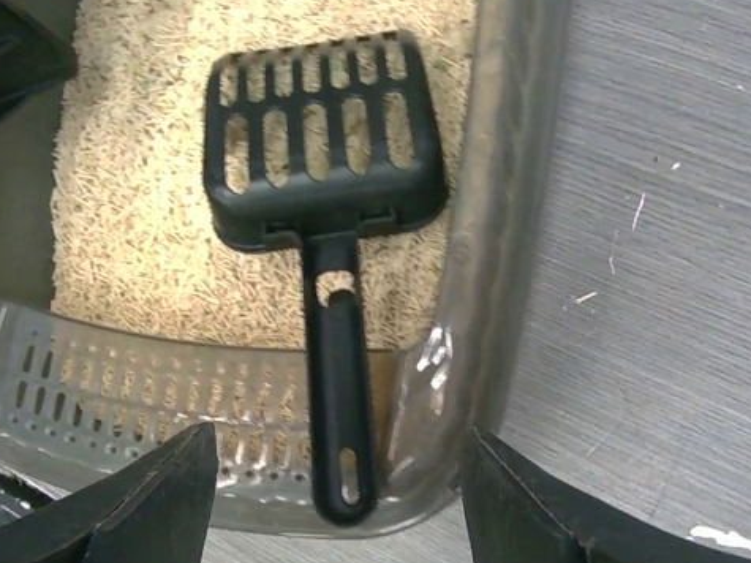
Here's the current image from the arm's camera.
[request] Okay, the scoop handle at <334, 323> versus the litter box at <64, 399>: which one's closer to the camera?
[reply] the scoop handle
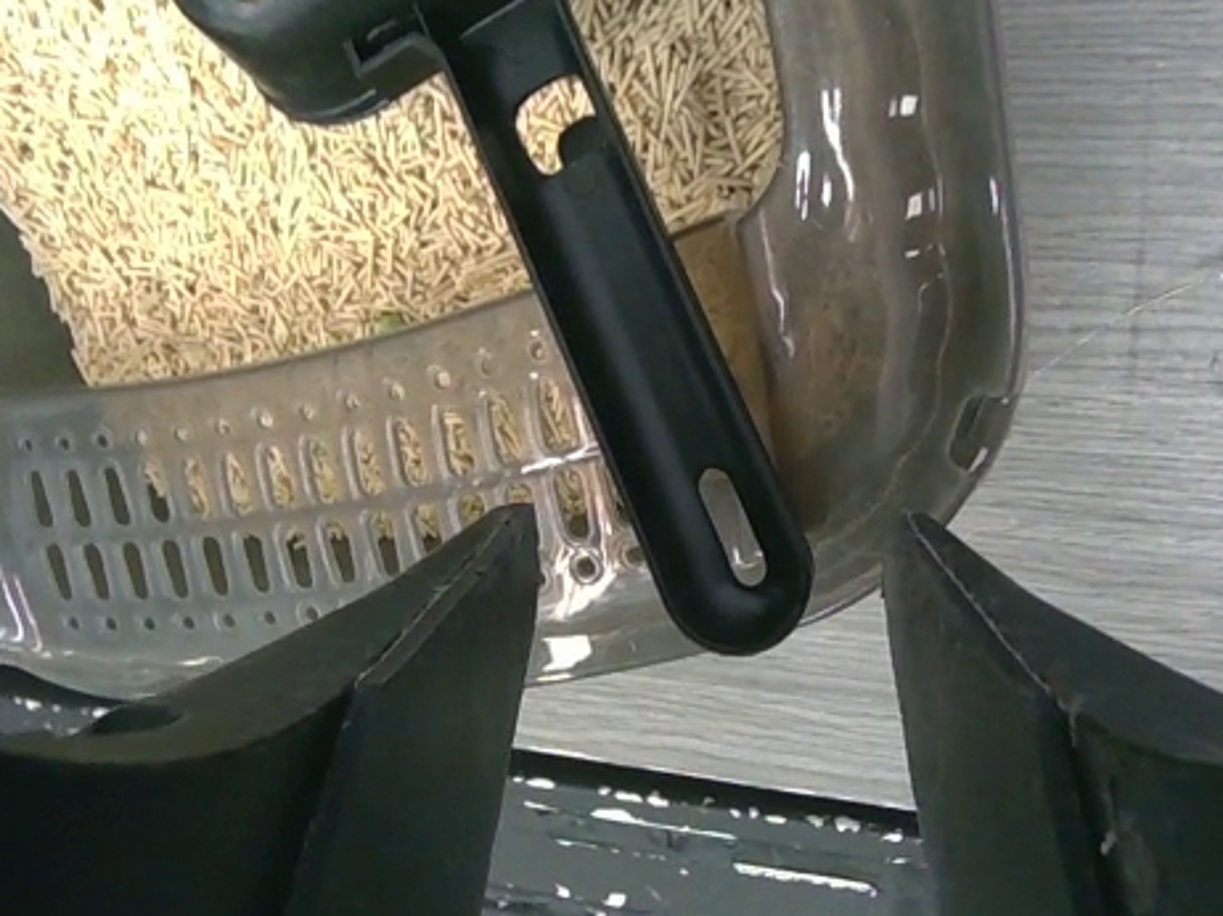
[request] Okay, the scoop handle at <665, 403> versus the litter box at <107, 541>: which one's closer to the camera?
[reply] the scoop handle
